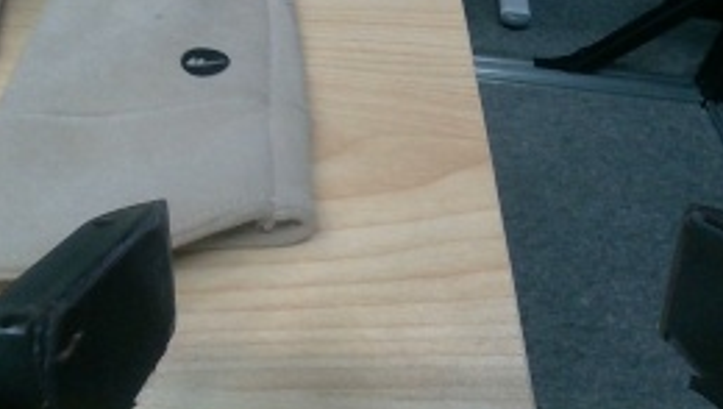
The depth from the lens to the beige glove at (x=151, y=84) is 18 centimetres.
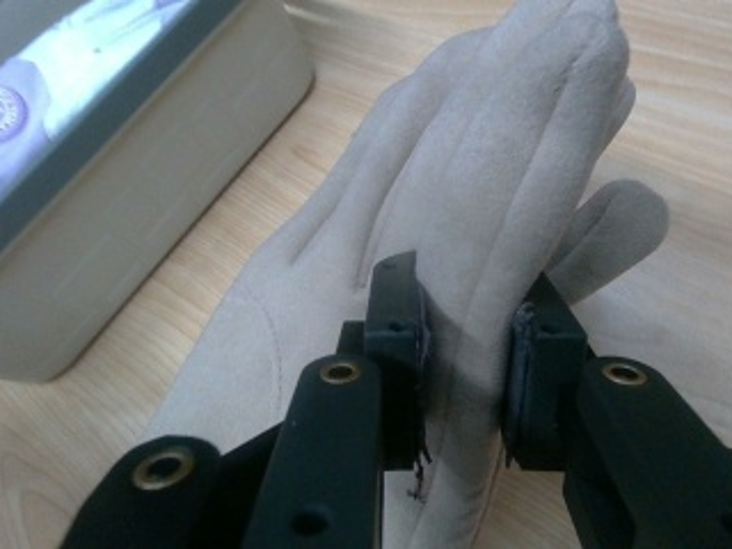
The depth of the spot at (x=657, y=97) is 22 centimetres.
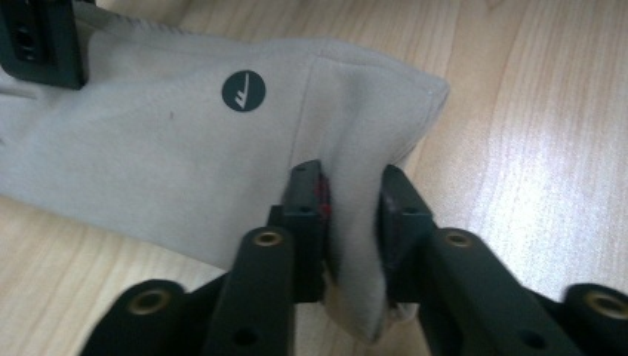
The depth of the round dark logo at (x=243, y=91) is 12 centimetres.
